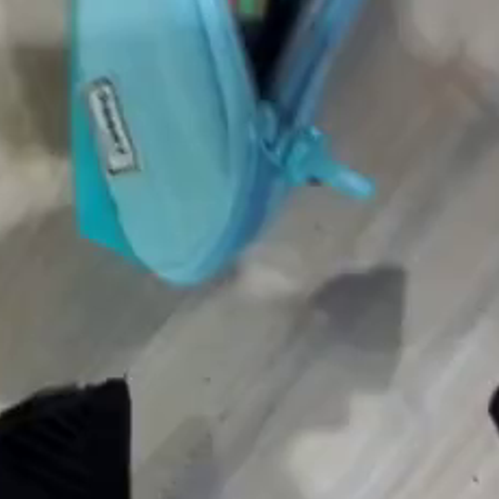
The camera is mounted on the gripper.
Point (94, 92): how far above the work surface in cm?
4.1 centimetres
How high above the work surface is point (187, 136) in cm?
7.3 centimetres
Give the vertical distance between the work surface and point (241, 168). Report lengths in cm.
9.0 centimetres
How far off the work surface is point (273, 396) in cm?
0.0 centimetres
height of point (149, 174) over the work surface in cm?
5.2 centimetres
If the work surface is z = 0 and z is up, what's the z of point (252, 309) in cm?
0.0 centimetres
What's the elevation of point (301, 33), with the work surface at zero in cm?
8.5 centimetres
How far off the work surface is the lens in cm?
32.7 centimetres
